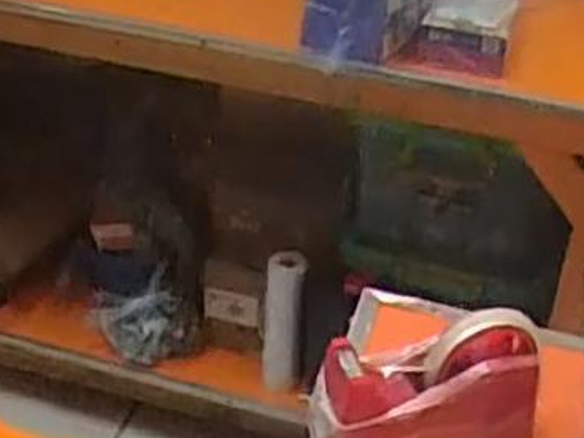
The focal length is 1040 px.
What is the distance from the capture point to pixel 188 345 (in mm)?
1920

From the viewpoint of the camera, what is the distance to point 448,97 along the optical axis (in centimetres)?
143.9

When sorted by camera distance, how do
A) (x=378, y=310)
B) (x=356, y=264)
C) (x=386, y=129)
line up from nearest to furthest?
(x=378, y=310)
(x=386, y=129)
(x=356, y=264)

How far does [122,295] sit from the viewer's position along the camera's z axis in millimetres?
1900

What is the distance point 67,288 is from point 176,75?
61.7 centimetres

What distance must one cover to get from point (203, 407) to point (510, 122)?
82.0 cm

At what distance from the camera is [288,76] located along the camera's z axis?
144.0cm

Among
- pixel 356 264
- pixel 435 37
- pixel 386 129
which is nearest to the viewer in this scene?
pixel 435 37

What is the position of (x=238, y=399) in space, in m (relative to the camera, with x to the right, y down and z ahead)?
(-0.097, 0.328, 1.922)

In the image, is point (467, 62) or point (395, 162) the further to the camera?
point (395, 162)

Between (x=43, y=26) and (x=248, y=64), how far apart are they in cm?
31.5

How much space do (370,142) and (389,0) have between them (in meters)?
0.263

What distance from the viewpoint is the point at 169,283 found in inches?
74.19

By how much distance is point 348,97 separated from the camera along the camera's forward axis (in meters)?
1.466

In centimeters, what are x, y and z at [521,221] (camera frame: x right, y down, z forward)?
(36.1, 0.3, 164.2)

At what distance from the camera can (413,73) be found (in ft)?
4.641

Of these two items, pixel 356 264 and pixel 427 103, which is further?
pixel 356 264

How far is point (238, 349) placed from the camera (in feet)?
6.293

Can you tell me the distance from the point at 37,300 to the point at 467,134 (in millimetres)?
870

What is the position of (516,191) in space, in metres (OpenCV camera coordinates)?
(0.341, -0.042, 1.582)

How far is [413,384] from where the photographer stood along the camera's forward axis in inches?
29.79

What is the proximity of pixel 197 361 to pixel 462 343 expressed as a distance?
1.205 m

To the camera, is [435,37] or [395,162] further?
[395,162]
